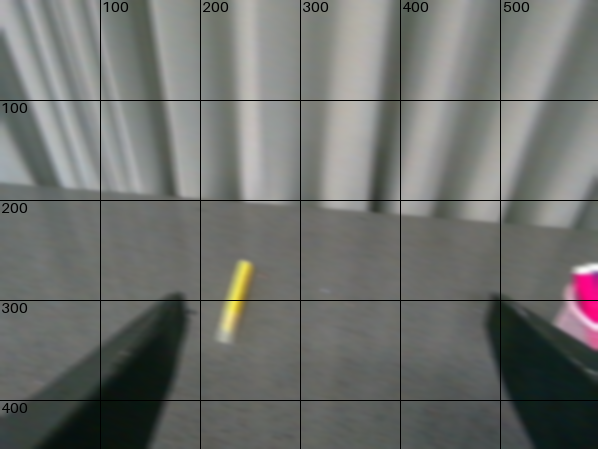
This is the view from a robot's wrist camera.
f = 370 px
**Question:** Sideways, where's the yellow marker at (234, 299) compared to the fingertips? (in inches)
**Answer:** Left 3.3 inches.

